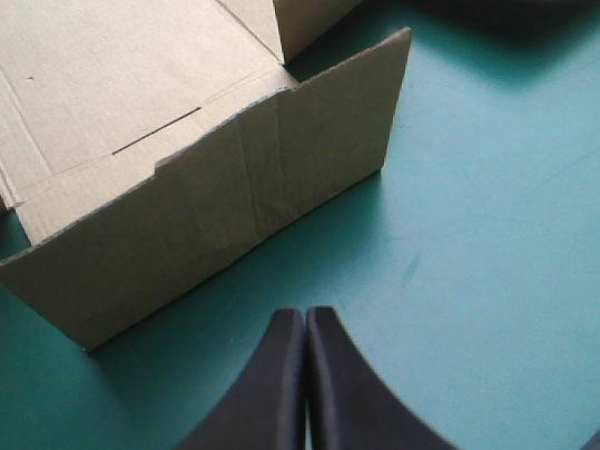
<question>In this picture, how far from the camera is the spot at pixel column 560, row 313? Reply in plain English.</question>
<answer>That's 0.267m.</answer>
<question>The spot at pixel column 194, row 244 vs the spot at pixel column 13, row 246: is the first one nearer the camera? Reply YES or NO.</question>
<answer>YES.</answer>
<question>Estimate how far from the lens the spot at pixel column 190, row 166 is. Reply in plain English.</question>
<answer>0.208m from the camera.</answer>
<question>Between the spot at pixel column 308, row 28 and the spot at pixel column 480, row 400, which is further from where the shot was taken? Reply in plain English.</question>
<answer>The spot at pixel column 308, row 28 sits farther back.</answer>
